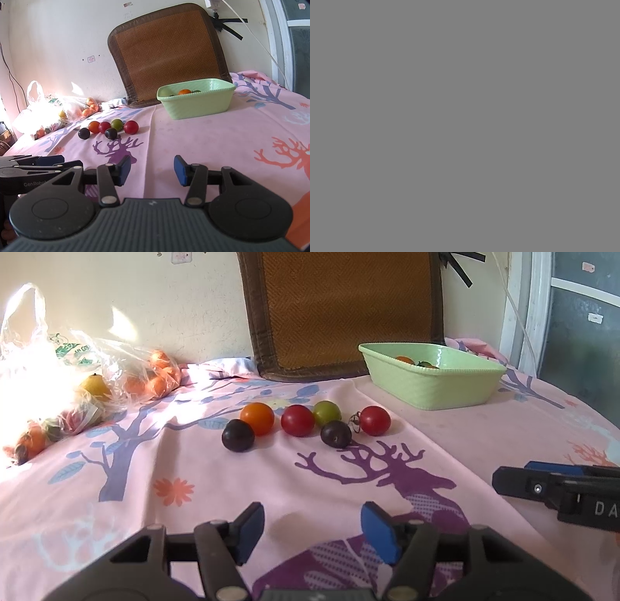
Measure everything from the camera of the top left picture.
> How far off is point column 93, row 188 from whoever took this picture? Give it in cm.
The distance between the lens and point column 93, row 188 is 15.4 centimeters.
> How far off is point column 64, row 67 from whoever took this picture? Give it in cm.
The distance between the lens and point column 64, row 67 is 50.6 centimeters.
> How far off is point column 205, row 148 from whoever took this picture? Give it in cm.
The distance between the lens and point column 205, row 148 is 18.9 centimeters.
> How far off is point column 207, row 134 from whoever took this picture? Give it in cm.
The distance between the lens and point column 207, row 134 is 21.6 centimeters.
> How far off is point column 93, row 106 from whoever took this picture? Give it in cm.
The distance between the lens and point column 93, row 106 is 52.7 centimeters.
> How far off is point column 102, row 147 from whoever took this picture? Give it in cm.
The distance between the lens and point column 102, row 147 is 25.8 centimeters.
